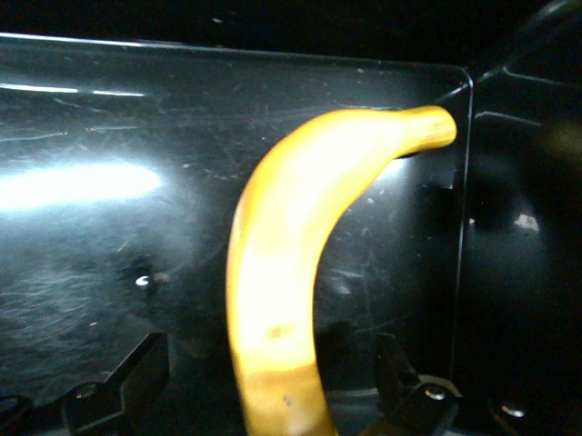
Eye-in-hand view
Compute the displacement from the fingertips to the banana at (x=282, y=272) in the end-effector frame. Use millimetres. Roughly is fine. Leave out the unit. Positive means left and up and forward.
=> (-6, 47, -33)
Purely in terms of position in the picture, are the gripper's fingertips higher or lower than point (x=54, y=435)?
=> higher
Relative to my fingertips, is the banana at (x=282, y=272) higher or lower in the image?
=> higher
